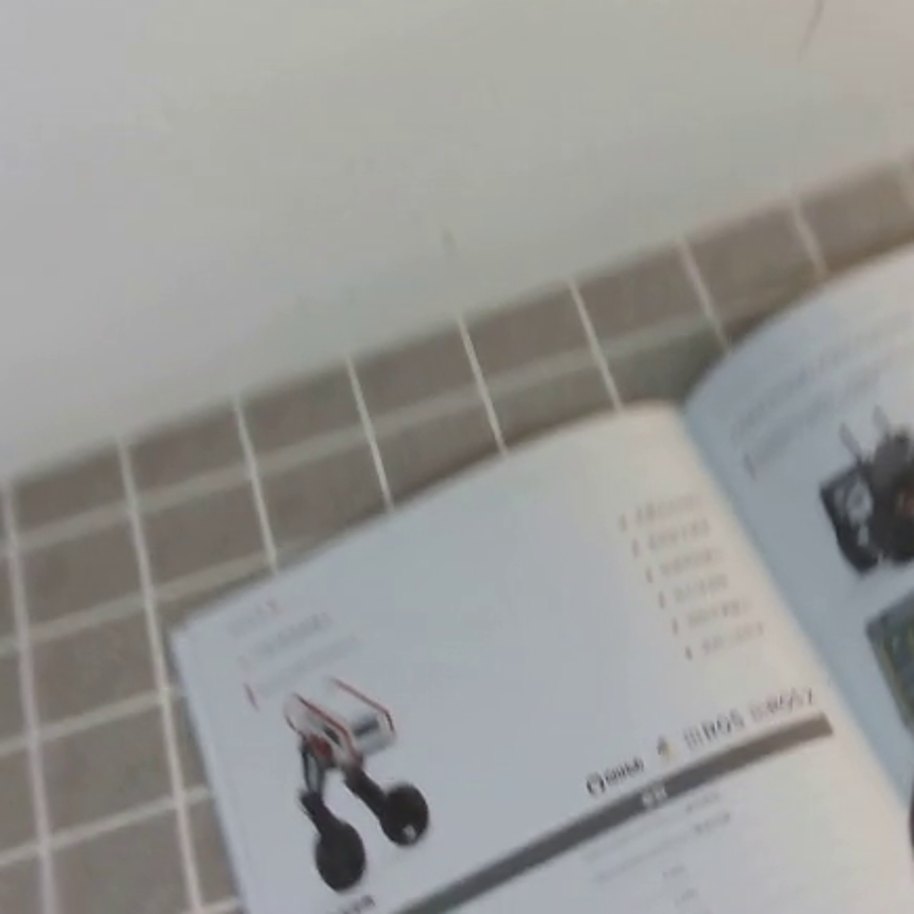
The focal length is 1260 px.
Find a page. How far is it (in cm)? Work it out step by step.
Position in the image: (577, 694)
Endpoints: (218, 809), (803, 652)
Size in pixels = √((803 - 218)² + (809 - 652)²) = 606 px
True size ≈ 22.3 cm
Depth = focal length · true size / size in pixels = 1260 · 22.3 / 606 = 46.4 cm
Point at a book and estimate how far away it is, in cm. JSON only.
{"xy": [615, 673], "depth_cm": 46.0}
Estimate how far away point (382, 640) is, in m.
0.487
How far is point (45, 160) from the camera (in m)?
0.413
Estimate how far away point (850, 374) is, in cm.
50.1
